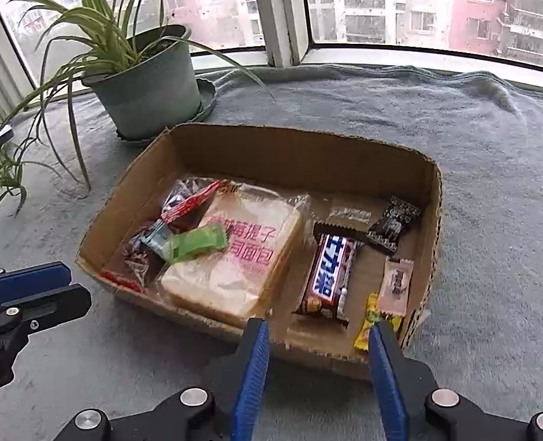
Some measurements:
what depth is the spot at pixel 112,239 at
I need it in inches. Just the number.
11.6
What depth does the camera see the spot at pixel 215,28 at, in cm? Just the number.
52.0
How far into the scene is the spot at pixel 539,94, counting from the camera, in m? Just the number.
0.375
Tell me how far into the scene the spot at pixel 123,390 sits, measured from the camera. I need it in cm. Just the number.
24.5
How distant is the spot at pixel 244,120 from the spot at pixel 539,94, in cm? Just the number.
41.7
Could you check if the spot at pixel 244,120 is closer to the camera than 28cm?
no
